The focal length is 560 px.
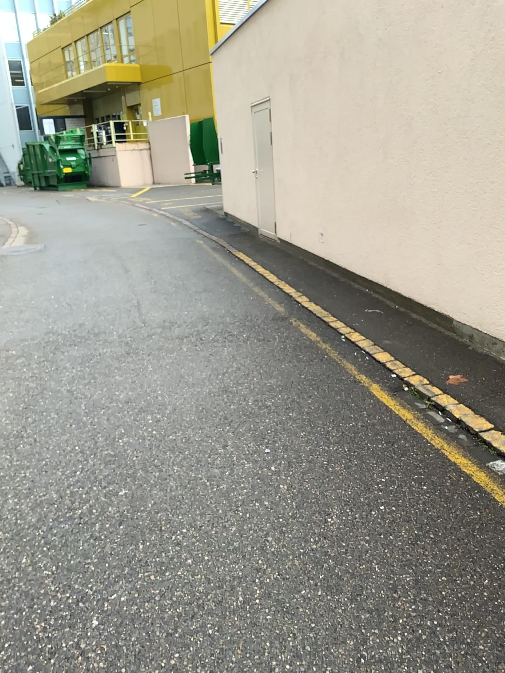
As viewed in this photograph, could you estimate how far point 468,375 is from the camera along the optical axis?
3.79 meters

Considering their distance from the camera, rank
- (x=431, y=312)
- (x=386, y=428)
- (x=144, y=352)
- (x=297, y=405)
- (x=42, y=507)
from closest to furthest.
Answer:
1. (x=42, y=507)
2. (x=386, y=428)
3. (x=297, y=405)
4. (x=144, y=352)
5. (x=431, y=312)

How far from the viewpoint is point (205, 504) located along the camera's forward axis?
2609mm

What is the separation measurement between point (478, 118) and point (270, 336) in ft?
7.39

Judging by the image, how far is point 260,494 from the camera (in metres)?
2.68

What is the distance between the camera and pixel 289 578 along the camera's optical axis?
215 centimetres

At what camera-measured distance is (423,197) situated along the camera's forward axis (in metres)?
4.64

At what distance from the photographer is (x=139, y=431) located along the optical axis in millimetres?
3295

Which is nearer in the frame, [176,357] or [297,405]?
[297,405]

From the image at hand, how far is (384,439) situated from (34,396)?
2305mm

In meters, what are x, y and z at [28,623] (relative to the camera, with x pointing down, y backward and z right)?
(1.04, -2.00, -0.79)

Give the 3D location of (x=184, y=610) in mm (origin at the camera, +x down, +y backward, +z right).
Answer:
(1005, -2014, -241)

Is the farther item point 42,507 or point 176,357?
point 176,357

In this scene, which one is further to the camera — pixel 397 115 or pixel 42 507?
pixel 397 115

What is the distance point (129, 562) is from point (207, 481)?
0.64 metres

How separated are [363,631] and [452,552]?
0.57m

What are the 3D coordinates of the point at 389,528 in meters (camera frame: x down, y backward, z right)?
(0.86, -2.42, 0.59)

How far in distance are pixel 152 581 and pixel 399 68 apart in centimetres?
444

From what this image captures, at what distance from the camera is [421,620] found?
1.95m

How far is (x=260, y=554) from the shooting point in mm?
2277

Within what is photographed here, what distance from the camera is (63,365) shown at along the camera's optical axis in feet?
14.2

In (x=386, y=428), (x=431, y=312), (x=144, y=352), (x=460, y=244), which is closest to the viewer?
(x=386, y=428)

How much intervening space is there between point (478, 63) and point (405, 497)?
2.93m
